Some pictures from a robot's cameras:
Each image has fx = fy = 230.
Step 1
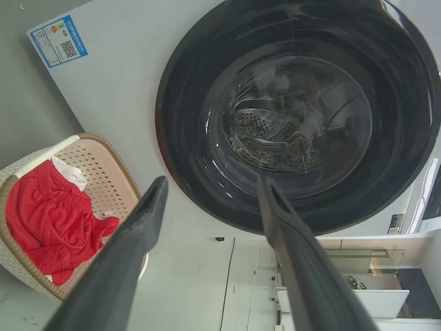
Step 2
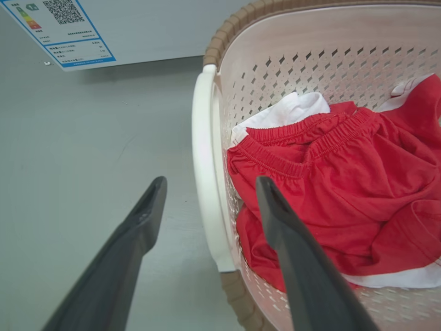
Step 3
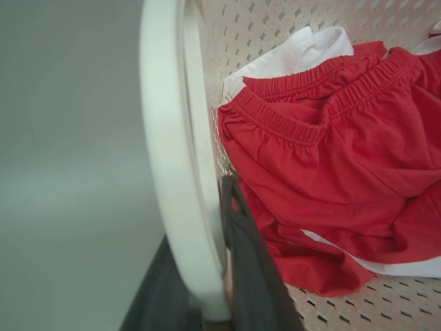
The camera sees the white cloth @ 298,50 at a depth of 0.188 m.
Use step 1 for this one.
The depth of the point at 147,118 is 0.454 m.
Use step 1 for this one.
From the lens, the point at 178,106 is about 0.411 m away.
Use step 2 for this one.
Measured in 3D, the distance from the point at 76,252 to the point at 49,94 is 0.236 m.
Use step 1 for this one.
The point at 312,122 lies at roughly 0.457 m from the camera.
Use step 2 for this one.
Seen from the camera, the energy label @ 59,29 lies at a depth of 0.228 m.
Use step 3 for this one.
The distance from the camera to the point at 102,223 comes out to 0.330 m.
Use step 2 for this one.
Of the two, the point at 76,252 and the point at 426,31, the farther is the point at 76,252.
